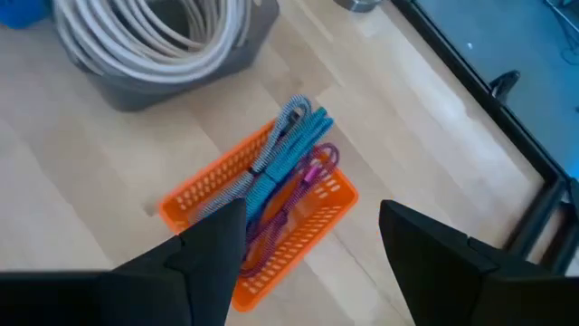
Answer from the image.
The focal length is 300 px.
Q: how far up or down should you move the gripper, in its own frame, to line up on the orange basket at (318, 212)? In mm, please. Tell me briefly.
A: It's 106 mm down.
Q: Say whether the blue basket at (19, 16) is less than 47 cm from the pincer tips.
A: yes
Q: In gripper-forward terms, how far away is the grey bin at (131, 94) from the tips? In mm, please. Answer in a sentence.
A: The approach-axis offset between the TCP and the grey bin at (131, 94) is 197 mm.
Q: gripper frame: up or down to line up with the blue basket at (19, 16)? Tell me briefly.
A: It's up.
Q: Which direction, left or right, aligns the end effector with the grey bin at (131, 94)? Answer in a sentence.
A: The grey bin at (131, 94) is positioned to the gripper's left.
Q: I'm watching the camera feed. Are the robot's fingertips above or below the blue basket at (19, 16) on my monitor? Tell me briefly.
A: The robot's fingertips appear below the blue basket at (19, 16) in the picture.
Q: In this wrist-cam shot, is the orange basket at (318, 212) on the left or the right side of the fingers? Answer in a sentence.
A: From the hand's current position, the orange basket at (318, 212) is to the right.
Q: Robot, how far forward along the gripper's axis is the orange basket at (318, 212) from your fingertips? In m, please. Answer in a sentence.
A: The fingertips would draw level with the orange basket at (318, 212) after a forward move of 0.180 m.
